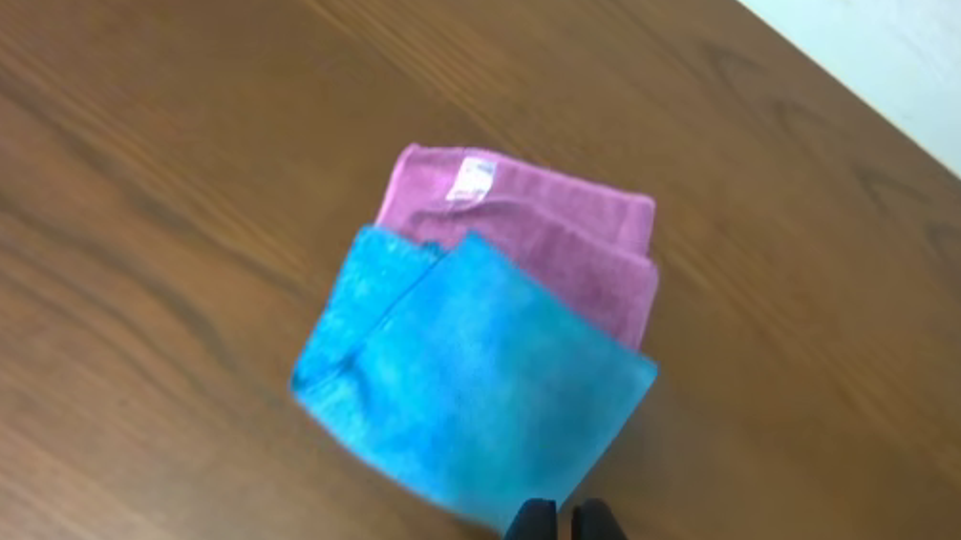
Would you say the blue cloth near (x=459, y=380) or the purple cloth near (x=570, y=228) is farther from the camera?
The purple cloth.

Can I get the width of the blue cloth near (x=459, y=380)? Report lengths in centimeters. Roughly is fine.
16 cm.

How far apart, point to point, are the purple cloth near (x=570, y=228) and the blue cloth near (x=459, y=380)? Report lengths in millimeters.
121 mm.

